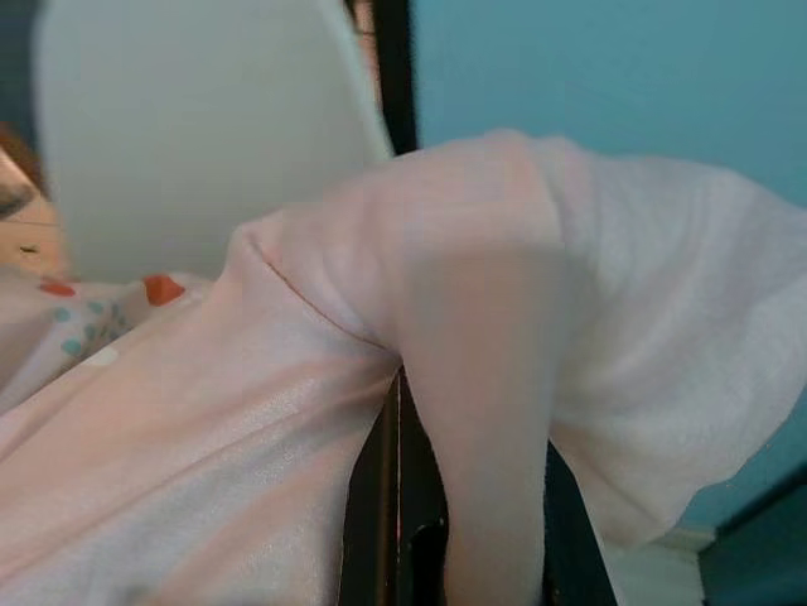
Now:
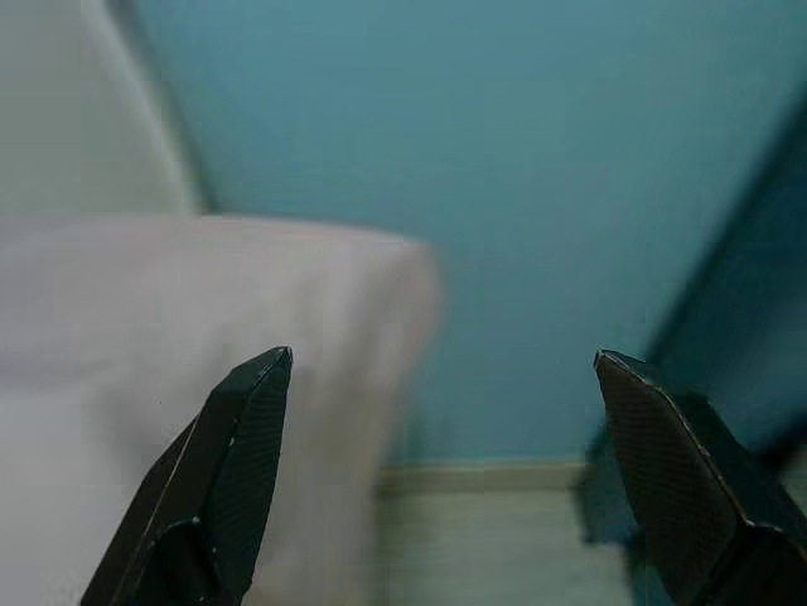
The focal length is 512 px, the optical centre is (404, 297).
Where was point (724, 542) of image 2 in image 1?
on the gripper
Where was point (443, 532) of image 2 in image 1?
hidden
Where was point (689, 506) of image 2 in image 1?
on the gripper
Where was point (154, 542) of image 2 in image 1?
on the gripper
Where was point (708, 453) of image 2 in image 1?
on the gripper
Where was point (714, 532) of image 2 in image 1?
on the gripper
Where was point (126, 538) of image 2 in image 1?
on the gripper
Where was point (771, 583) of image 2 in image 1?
on the gripper
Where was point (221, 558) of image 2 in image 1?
on the gripper
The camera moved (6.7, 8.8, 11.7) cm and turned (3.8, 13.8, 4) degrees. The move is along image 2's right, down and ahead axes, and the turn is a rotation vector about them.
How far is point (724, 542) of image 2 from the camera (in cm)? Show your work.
In image 1: it moves with the camera, so can't triangulate
Depth by eye ≈ 6.8 cm
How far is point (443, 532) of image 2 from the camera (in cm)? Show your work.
In image 1: hidden, so can't triangulate
Depth by eye ≈ 83.8 cm
